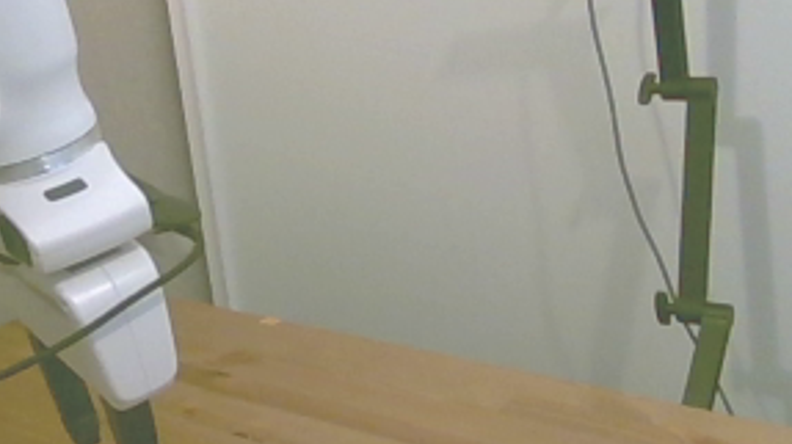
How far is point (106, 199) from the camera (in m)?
0.544
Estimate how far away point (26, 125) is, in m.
0.552
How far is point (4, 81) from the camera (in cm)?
53.8
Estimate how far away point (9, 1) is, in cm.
53.3
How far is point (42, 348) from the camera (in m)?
0.674
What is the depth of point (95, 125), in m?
0.587
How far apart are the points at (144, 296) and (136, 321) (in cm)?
1.3
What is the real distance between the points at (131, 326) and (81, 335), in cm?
3.7
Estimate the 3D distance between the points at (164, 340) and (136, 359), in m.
0.017
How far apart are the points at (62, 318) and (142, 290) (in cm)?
6.6
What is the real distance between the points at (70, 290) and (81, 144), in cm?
8.3
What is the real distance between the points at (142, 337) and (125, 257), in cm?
4.1
